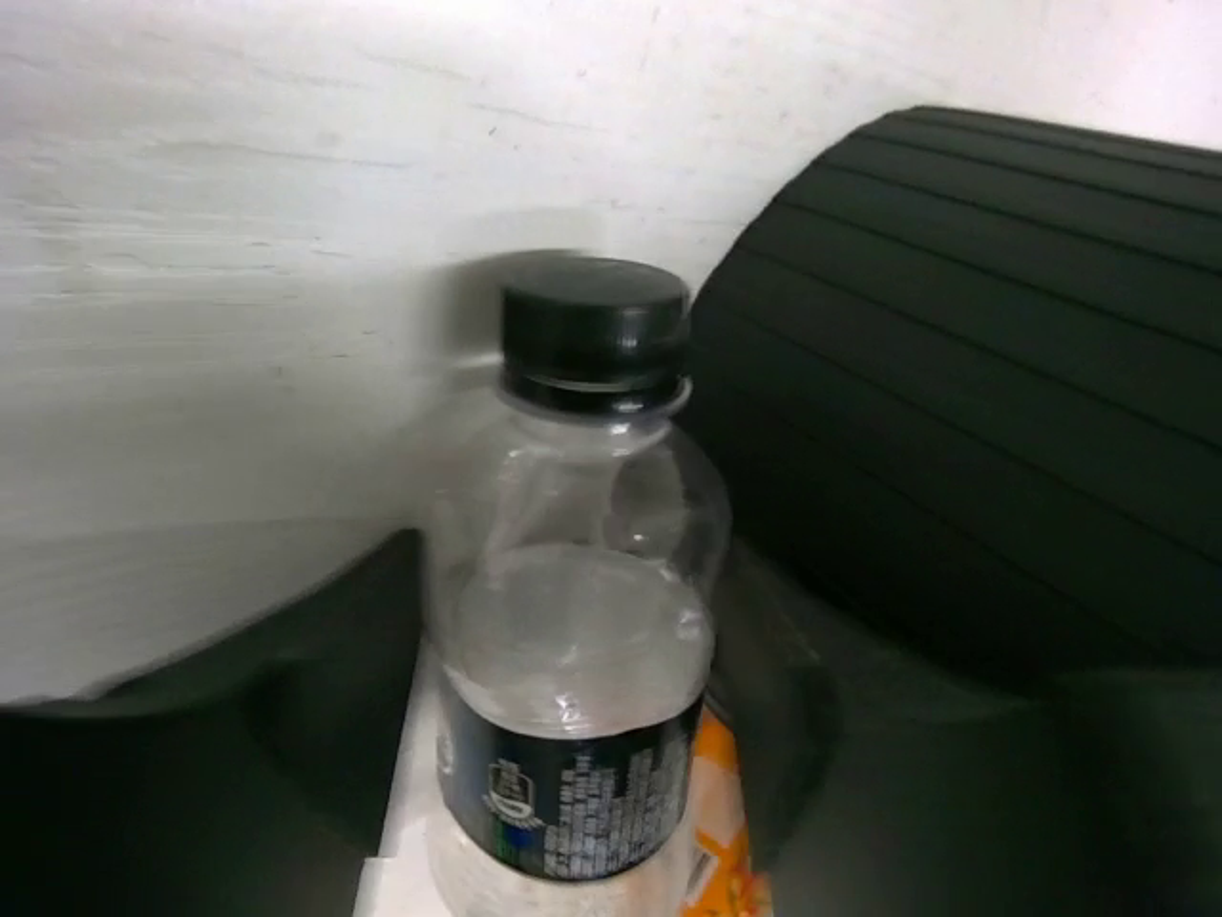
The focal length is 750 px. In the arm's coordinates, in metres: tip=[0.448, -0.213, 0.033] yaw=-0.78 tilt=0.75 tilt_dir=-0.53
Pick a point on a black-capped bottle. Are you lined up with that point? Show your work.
Black-capped bottle: at (571, 650)
Going straight down, the gripper lands at: (569, 550)
Gap right in the image ≈ -0.022 m
Gap up in the image ≈ 0.015 m, ignoring height (the point only appears below the landing spot because of the viewpoint)
Image right, in the arm's axes = (cos(yaw), sin(yaw)) = (cos(-0.78), sin(-0.78)) = (0.711, -0.703)
Image up, in the arm's axes = (-sin(yaw), cos(yaw)) = (0.703, 0.711)
Move = gap right · image right + gap up · image up = -0.022 · (0.711, -0.703) + 0.015 · (0.703, 0.711) = (-0.005, 0.026) m
New position = tip + move = (0.448, -0.213) + (-0.005, 0.026) = (0.443, -0.187) m
Length of the move = √((-0.005)² + 0.026²) = 0.026 m
Lined up (within 0.02 m)? 0.026 ≥ 0.02, so no
